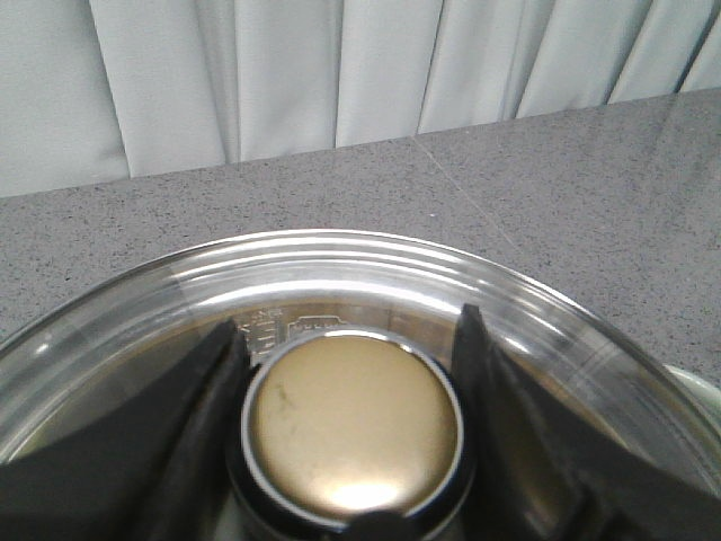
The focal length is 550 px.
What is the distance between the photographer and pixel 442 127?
59.0cm

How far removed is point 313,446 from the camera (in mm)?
93

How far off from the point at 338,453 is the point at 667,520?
0.049 m

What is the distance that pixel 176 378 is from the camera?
3.63 inches

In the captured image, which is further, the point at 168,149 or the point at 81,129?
the point at 168,149

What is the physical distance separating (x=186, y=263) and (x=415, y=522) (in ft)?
0.483

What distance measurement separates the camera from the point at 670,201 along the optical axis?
522 mm

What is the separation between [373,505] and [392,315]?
0.132 m

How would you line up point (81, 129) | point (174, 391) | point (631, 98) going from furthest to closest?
1. point (631, 98)
2. point (81, 129)
3. point (174, 391)

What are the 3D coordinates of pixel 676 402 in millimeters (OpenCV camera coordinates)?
(98, 49, 173)

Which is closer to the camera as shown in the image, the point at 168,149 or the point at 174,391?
the point at 174,391

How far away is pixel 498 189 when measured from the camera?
0.512m

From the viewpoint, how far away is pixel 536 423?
0.082 m

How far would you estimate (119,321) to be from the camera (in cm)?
19.1

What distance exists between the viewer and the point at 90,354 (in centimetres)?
18.3

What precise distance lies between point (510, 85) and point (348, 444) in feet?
1.864

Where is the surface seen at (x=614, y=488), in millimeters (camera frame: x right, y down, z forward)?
(30, 29, 67)

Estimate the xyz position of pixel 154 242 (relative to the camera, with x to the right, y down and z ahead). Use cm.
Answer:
(-15.4, -0.2, 41.5)

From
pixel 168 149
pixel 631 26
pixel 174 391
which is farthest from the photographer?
pixel 631 26

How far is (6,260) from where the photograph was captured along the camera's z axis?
389 millimetres

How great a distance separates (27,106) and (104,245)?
112 mm

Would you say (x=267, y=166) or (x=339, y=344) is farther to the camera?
(x=267, y=166)

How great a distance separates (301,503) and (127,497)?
0.030 metres
